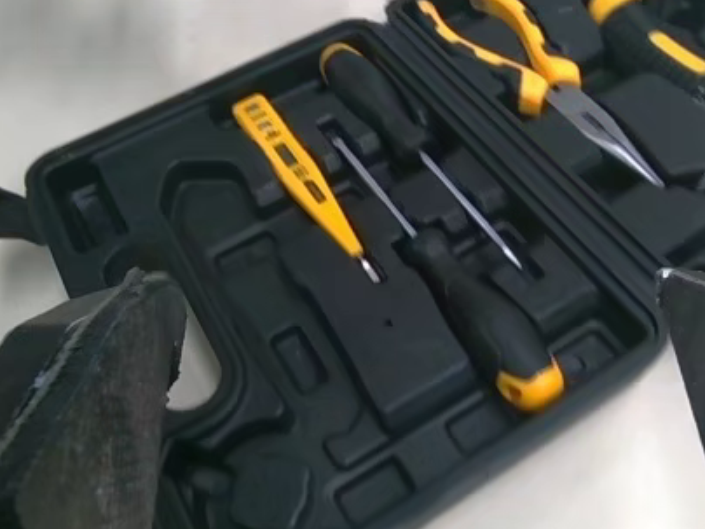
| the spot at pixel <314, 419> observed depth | 25.8 centimetres |
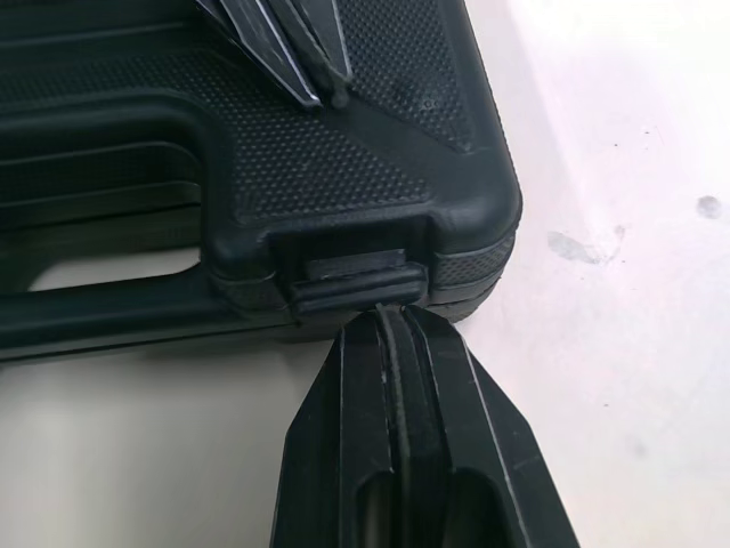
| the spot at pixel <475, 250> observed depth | 8.7 centimetres |
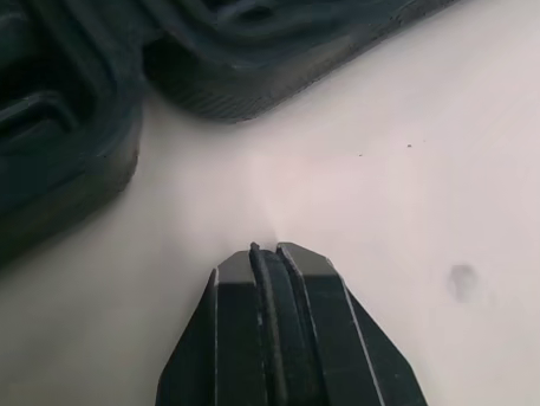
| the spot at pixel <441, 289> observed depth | 10.8 centimetres |
